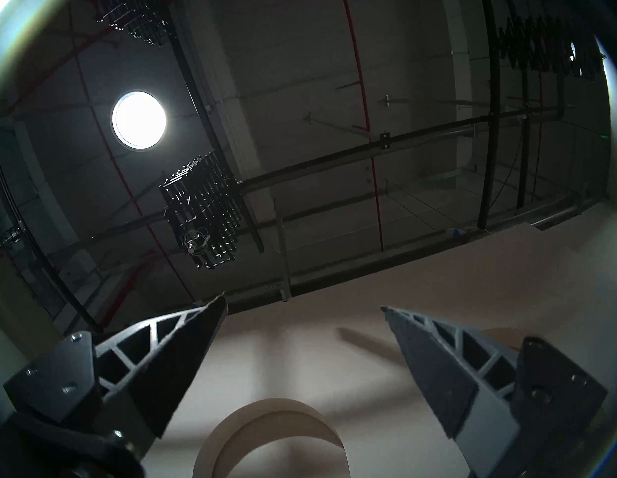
The photo places pixel (x=272, y=80) at a depth of 2.9 m.
The photo places pixel (x=207, y=466) at a depth of 1.1 m.
Measured from the camera, pixel (x=170, y=92) is 2.7 m away.
Seen from the camera, pixel (x=419, y=227) lies at a depth of 3.9 m.
Relative to the camera, pixel (x=105, y=304) sits at a depth of 3.1 m.
Pixel (x=360, y=437) appears at a camera distance of 1.0 m.
The photo places pixel (x=197, y=414) at a depth of 1.3 m.
Taking depth into account, pixel (x=170, y=92) and pixel (x=419, y=227) are 4.1 m apart.
